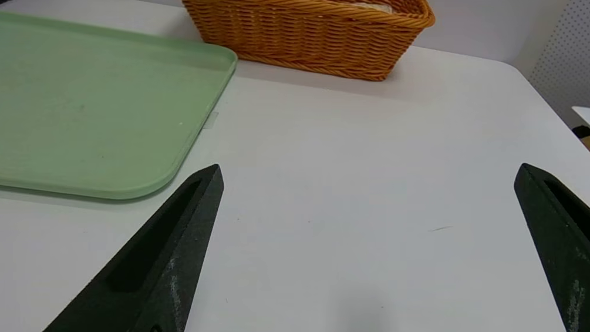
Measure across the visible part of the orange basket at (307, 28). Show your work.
Real size ~ 26.0 cm
Opposite edges: (197, 30), (423, 30)
Size in the image = 423 - 197 = 226 px
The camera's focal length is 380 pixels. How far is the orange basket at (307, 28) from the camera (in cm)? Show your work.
Depth = focal length * real size / size in the image = 380 * 26.0 / 226 = 43.7 cm
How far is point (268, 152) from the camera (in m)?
0.308
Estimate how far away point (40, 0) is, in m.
0.522
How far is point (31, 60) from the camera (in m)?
0.358
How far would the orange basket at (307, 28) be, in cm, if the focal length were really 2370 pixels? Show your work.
Depth = focal length * real size / size in the image = 2370 * 26.0 / 226 = 272.7 cm
